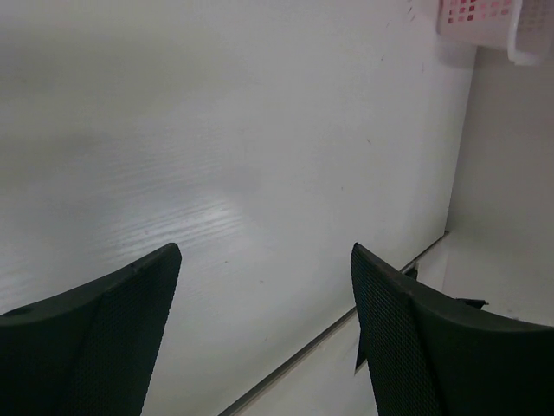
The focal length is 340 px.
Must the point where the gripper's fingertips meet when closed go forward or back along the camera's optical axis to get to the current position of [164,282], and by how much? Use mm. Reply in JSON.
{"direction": "back", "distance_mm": 22}

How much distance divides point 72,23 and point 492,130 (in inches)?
28.56

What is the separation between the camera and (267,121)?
0.290 metres

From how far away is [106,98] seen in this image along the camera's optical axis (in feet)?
0.639

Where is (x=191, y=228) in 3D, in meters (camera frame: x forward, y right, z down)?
(0.259, -0.065, 0.013)

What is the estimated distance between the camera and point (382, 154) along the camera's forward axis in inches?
17.87

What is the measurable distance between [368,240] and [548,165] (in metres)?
0.415

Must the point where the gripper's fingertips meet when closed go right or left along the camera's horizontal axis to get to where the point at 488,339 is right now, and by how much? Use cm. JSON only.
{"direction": "right", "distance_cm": 3.8}

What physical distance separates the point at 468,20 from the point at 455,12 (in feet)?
0.081

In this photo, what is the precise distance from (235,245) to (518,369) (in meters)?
0.258

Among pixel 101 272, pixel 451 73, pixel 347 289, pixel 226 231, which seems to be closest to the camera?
pixel 101 272

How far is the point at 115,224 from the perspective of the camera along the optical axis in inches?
8.49

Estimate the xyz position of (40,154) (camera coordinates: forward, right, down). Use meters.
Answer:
(0.178, -0.125, -0.030)

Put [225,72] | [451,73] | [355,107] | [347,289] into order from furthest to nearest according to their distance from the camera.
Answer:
[451,73] > [347,289] > [355,107] > [225,72]

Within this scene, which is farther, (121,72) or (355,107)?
(355,107)

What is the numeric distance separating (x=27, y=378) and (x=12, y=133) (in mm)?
154

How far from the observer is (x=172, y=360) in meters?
0.276

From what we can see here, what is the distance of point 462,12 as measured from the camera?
0.451 metres

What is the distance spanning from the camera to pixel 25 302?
0.189 meters

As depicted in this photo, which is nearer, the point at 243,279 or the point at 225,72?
the point at 225,72

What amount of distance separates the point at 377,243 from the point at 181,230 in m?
0.340

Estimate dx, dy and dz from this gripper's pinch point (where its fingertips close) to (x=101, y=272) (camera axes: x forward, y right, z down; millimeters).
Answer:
(67, -106, 23)

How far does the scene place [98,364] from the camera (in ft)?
0.270

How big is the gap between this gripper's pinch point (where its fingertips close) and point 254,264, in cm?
17.6

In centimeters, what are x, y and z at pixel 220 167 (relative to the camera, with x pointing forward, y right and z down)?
(26.5, -4.4, -3.4)

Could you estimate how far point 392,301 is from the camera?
94 millimetres

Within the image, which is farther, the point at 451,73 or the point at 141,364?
the point at 451,73
